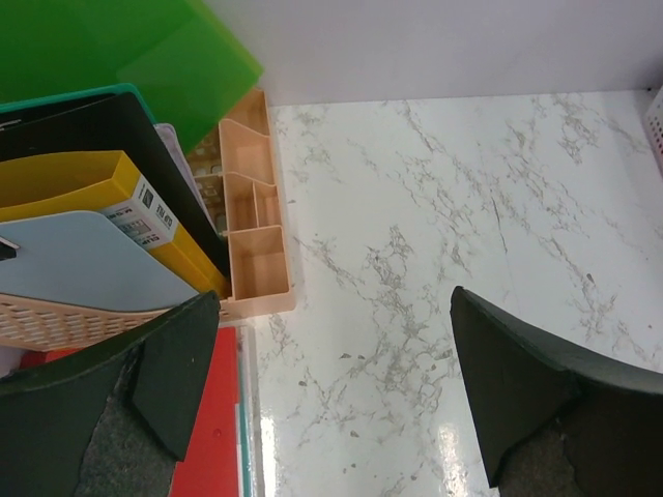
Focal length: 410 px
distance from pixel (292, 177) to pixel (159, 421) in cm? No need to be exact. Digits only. 52
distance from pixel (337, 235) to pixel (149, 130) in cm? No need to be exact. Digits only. 32
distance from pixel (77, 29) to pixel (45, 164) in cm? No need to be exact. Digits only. 23
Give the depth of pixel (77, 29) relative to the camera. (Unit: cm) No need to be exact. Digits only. 38
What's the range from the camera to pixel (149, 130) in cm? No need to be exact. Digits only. 28
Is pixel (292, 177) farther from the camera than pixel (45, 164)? yes
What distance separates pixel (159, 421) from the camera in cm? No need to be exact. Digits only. 10
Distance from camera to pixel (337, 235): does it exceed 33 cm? yes
